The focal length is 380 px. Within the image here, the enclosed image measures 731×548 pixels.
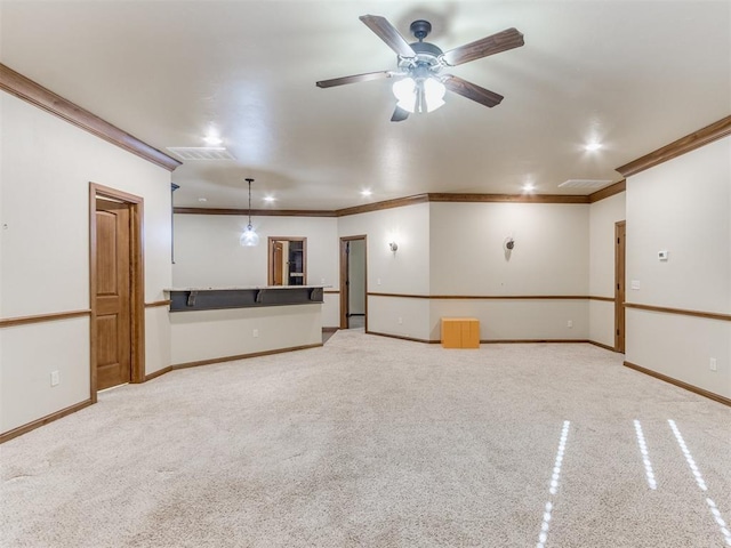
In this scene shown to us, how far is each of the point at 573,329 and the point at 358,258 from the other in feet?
19.7

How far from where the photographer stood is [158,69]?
2.65 meters

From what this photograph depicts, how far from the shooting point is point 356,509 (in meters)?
2.01

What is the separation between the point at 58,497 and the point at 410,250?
5.75 metres

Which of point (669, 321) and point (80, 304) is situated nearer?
point (80, 304)

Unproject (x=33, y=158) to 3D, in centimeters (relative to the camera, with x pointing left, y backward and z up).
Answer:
(259, -297, 90)

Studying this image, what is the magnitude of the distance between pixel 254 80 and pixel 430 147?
2147 millimetres

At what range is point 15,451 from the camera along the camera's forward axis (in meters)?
2.61

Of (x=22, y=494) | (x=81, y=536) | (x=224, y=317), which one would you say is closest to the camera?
(x=81, y=536)

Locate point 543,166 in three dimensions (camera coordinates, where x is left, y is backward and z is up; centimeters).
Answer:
(-234, -502, 142)

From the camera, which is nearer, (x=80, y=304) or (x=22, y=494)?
(x=22, y=494)

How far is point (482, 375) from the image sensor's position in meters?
4.68

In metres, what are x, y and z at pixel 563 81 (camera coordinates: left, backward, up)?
(-1.45, -2.79, 1.41)

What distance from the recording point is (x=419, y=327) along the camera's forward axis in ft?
22.4

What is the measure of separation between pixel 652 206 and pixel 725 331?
1.65 metres

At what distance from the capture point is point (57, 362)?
3.18 metres

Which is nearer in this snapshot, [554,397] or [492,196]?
[554,397]

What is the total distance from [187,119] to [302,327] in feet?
11.7

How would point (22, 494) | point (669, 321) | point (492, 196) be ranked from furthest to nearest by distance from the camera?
1. point (492, 196)
2. point (669, 321)
3. point (22, 494)

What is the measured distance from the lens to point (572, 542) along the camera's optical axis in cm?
176

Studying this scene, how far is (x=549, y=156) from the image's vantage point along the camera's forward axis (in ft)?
15.2

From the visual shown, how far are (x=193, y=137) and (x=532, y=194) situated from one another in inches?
214

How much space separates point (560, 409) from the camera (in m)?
3.50
